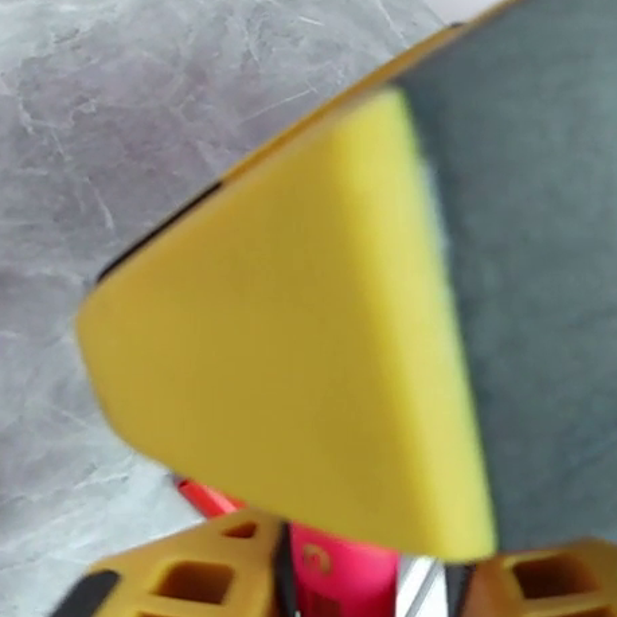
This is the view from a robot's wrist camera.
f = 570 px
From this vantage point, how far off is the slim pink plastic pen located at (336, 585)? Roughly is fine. 7 cm
